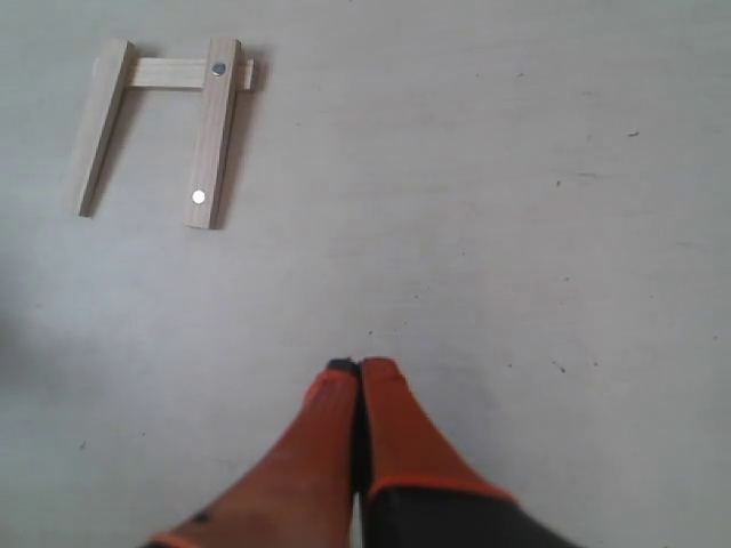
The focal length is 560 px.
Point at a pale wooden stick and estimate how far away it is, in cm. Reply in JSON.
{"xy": [112, 63], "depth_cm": 34.2}
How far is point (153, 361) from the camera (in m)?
0.31
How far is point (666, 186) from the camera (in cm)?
25.7
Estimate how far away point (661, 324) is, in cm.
24.8
